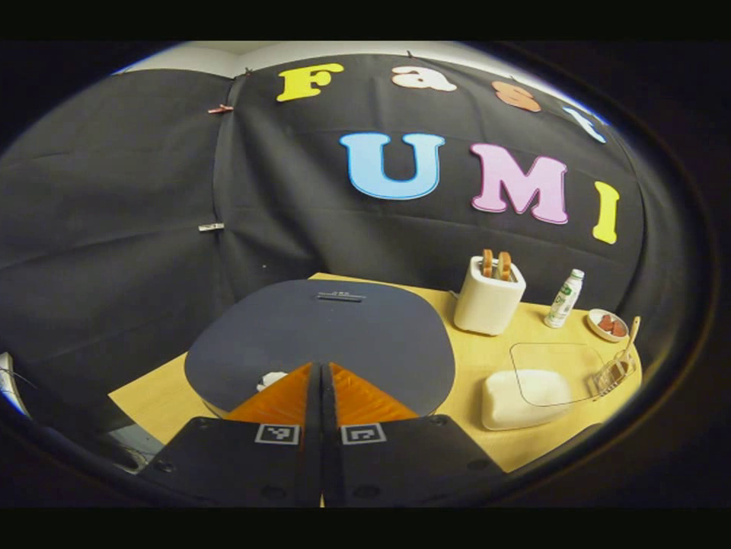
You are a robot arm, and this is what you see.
Q1. Distance of the rice cooker at [327, 328] from the lens (m)? Round it.
A1. approximately 0.21 m

Q2. depth of the spot at pixel [202, 273]
(in m) Round it.
A2. approximately 0.85 m

Q3. Which one is closer up, the spot at pixel [383, 152] or the spot at pixel [403, 284]?
A3. the spot at pixel [383, 152]

Q4. Guess how far the spot at pixel [116, 266] is from the lens. (in m) Round it.
A4. approximately 0.47 m

Q5. what is distance of the spot at pixel [435, 172] to the camera
(in m) Round it.
A5. approximately 0.68 m

Q6. How long would a straight line from the rice cooker at [327, 328] to the spot at pixel [383, 152] be (m)? Round it.
A6. approximately 0.69 m

Q7. Which is closer to the camera if you compare the spot at pixel [237, 147] and the spot at pixel [238, 286]?
A7. the spot at pixel [237, 147]

Q8. Measure the spot at pixel [202, 273] to the spot at pixel [435, 172], straight line. (in m) Round it.
A8. approximately 0.99 m

